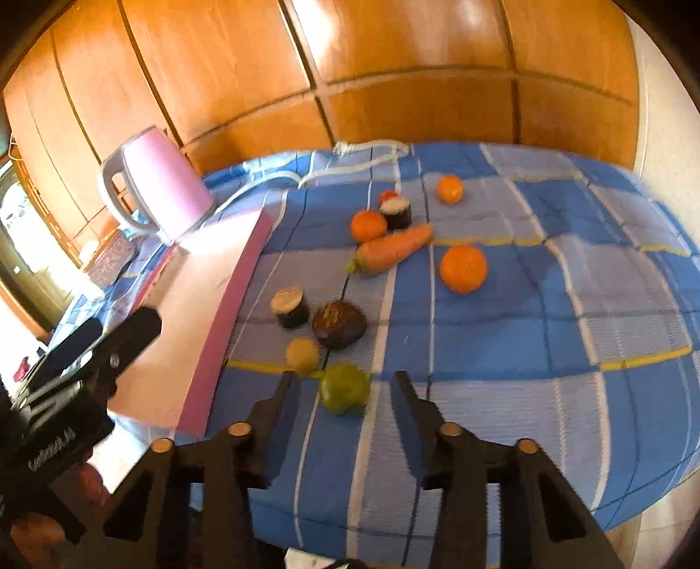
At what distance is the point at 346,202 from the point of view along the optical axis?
1.138 feet

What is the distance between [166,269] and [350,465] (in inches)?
15.15

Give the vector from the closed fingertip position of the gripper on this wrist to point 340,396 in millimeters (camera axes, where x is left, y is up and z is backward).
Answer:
(3, -17, -24)

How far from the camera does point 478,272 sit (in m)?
0.190

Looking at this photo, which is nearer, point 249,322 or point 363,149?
point 249,322

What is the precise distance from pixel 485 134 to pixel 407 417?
555mm

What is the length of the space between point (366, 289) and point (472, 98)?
44.7cm

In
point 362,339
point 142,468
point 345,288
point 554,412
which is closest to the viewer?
point 142,468

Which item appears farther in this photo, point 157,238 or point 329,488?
point 157,238

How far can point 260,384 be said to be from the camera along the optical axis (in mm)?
198

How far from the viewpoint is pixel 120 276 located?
0.487 metres

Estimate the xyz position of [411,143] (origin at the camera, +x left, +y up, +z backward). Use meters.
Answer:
(-0.129, 0.306, -0.431)

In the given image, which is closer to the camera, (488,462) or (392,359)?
(488,462)

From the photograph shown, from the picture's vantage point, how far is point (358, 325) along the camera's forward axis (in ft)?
0.638

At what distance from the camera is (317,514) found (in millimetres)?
130

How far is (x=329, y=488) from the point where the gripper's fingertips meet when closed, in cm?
7.8

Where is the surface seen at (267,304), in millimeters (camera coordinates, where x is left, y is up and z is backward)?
(74, 1, -256)

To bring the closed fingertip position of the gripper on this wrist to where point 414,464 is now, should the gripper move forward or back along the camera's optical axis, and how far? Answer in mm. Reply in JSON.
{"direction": "back", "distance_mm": 59}

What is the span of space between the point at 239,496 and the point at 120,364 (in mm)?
82

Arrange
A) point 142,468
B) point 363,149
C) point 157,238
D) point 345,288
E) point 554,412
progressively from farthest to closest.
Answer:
point 157,238 → point 363,149 → point 345,288 → point 554,412 → point 142,468

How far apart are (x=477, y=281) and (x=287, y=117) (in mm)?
499

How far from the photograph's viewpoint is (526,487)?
0.145ft

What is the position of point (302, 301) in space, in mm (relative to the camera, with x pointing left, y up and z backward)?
(34, 4, -221)

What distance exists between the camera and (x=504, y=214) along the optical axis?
0.260 m

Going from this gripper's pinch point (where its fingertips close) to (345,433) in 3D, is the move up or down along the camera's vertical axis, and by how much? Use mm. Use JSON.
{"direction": "down", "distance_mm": 45}

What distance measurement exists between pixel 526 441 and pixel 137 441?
12.57 inches

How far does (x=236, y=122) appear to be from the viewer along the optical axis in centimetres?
46.1
